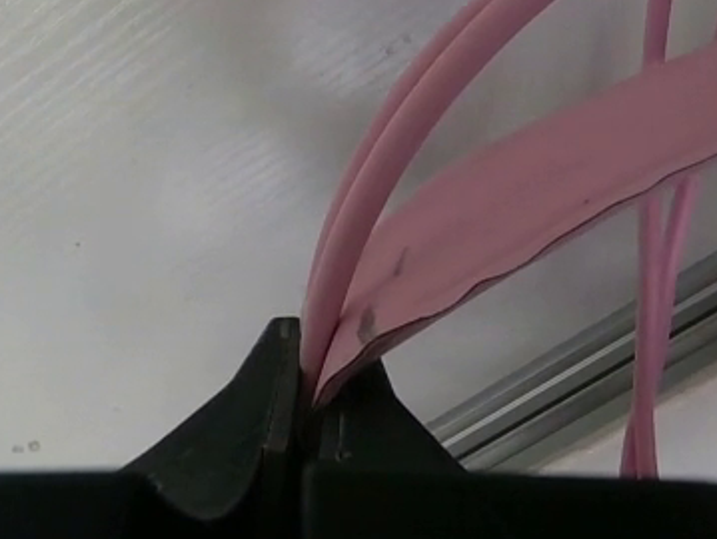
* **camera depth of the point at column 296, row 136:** 201 millimeters
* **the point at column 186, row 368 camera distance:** 240 millimeters
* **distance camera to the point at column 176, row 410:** 250 millimeters
